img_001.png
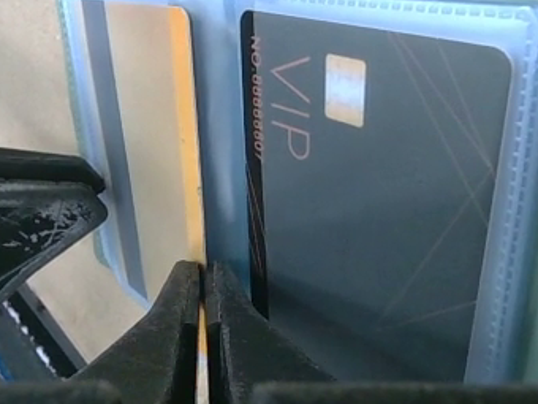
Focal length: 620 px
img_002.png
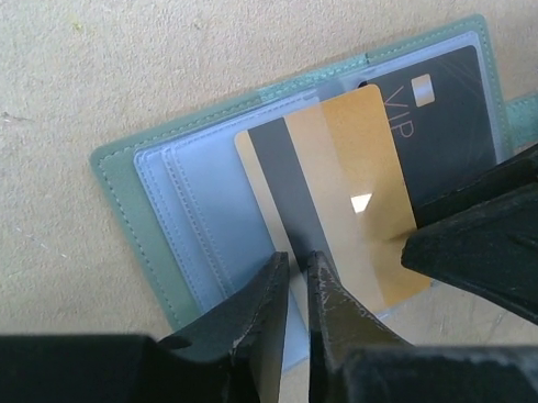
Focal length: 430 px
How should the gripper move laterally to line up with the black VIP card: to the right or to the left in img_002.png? right
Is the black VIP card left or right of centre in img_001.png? right
